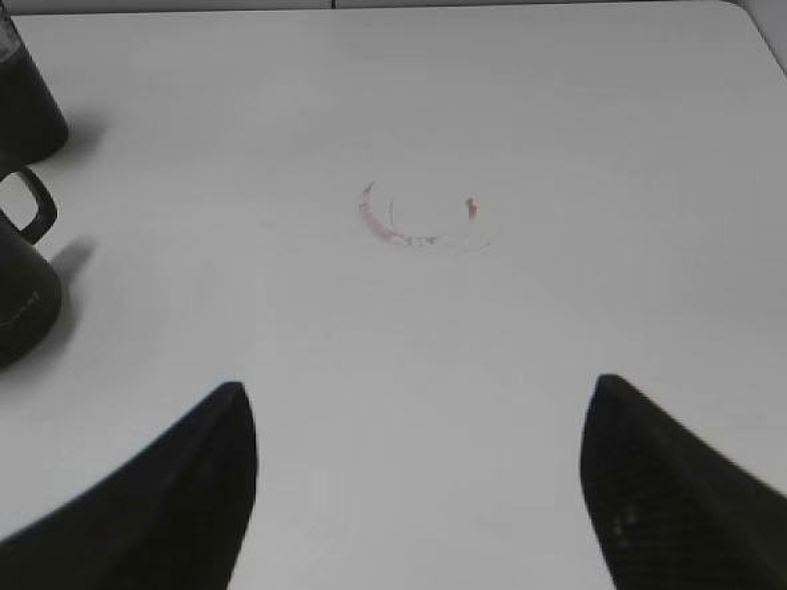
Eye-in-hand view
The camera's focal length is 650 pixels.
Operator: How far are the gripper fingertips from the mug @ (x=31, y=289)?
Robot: approx. 33.7 centimeters
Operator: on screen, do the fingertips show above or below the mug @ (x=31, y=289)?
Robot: below
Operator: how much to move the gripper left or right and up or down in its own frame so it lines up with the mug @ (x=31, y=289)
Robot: 21.7 centimeters to the left / 7.8 centimeters down
